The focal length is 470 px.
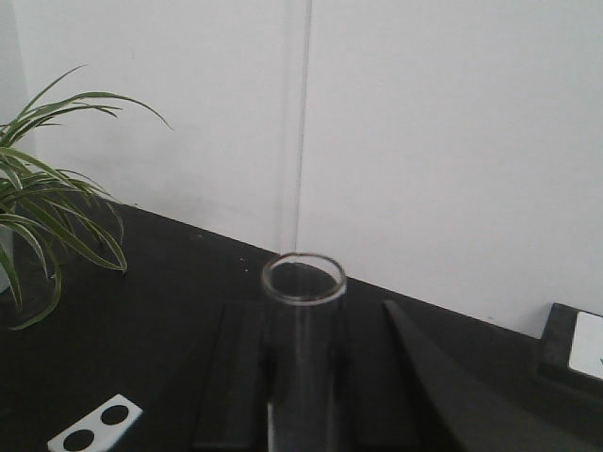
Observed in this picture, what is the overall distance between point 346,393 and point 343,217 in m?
0.712

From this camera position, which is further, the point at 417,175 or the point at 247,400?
the point at 417,175

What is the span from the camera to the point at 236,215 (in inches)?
35.98

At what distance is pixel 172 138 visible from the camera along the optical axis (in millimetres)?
930

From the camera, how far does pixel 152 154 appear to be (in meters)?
0.973

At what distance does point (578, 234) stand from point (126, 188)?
34.26 inches

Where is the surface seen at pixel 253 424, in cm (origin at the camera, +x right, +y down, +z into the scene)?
(-0.8, 3.5, 7.8)

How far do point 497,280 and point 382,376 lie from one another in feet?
2.221

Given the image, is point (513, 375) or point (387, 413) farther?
point (513, 375)

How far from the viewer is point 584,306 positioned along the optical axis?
0.658 metres

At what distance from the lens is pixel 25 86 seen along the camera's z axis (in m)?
1.103

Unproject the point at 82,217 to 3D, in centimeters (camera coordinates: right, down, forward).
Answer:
(-35.6, 0.9, 76.7)

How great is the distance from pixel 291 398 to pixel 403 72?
2.088 feet

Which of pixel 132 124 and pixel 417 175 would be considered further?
pixel 132 124

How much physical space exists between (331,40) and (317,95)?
85 mm

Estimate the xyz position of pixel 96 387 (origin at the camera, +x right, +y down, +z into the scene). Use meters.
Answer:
(-0.242, 0.208, 0.559)

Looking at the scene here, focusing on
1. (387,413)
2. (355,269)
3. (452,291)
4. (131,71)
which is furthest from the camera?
(131,71)

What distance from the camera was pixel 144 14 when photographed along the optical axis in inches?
33.94

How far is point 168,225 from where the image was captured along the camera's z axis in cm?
97.8

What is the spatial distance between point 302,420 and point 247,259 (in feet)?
2.524

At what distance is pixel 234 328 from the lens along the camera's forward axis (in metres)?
0.108

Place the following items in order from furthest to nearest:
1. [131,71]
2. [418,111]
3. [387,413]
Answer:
[131,71], [418,111], [387,413]

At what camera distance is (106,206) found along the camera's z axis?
1047mm
